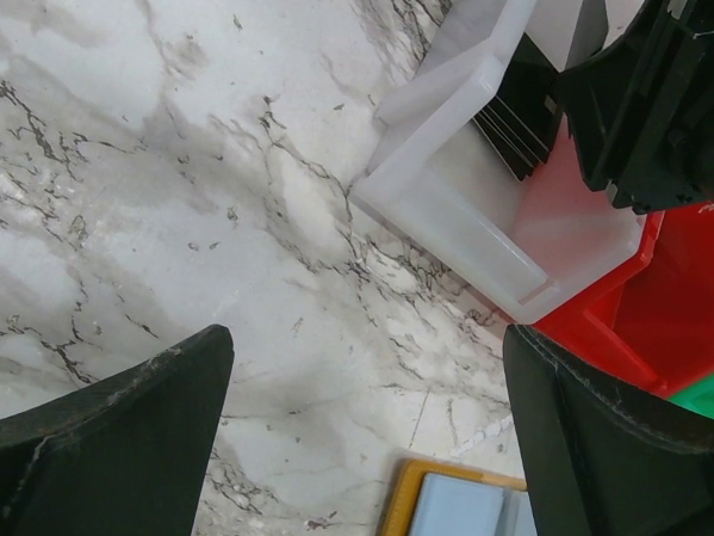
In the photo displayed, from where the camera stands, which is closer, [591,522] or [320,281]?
[591,522]

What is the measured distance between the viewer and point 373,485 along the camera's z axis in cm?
24.3

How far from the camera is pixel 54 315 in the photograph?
0.18m

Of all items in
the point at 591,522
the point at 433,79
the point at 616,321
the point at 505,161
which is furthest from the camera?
the point at 616,321

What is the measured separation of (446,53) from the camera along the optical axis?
236 millimetres

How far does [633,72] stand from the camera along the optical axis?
0.19 meters

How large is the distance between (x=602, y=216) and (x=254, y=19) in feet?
0.61

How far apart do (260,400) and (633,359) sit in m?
0.21

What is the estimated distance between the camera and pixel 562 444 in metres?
0.10

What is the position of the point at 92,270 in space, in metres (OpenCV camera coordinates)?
(-0.092, 0.001, 0.187)

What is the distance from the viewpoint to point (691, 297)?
1.041 feet

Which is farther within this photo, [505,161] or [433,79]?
[505,161]

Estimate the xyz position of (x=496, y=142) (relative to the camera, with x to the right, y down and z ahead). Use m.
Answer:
(0.079, -0.070, 0.285)

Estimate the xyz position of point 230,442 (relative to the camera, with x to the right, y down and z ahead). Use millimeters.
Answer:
(-50, 69, 209)

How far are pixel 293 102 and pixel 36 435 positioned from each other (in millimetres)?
186

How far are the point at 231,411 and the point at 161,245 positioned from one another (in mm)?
71

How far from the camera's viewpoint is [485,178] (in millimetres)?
293

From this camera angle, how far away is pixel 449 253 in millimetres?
237

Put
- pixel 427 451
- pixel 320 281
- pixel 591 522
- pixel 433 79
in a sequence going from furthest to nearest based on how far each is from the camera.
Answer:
pixel 427 451 > pixel 320 281 > pixel 433 79 > pixel 591 522

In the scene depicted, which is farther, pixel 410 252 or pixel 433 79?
pixel 410 252

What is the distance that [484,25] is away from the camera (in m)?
0.21

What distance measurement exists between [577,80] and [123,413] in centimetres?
22.3

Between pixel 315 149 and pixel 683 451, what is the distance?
7.97 inches
